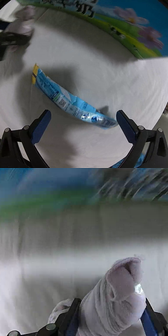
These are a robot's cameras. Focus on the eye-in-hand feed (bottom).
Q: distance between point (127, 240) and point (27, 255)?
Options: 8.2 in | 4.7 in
4.7 in
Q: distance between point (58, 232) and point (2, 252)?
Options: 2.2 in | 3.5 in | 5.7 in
3.5 in
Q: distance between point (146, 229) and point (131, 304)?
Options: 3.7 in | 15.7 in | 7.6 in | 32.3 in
3.7 in
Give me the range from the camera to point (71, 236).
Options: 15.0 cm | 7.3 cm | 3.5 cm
15.0 cm
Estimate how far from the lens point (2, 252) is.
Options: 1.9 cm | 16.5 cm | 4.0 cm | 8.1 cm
16.5 cm
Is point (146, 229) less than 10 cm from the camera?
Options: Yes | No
No
